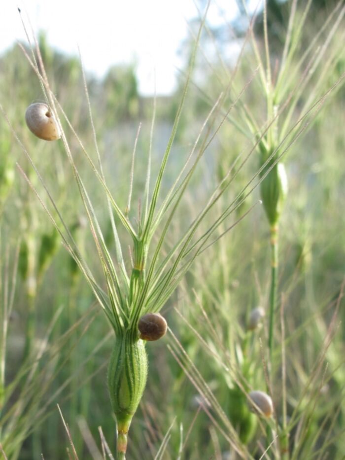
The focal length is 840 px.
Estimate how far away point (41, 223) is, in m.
0.200
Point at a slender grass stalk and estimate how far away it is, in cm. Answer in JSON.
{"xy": [273, 286], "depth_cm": 13.9}
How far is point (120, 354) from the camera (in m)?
0.105
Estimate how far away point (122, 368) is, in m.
0.105
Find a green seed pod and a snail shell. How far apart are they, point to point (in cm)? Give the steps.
Green seed pod: pixel (126, 382), depth ~ 10.5 cm
Snail shell: pixel (42, 122), depth ~ 10.6 cm
Offset across the image ~ 3.4 cm
Depth offset = 10.6 - 10.5 = 0.1 cm
Straight-line distance = sqrt(offset across the image**2 + depth offset**2) = sqrt(3.4**2 + 0.1**2) = 3.4 cm
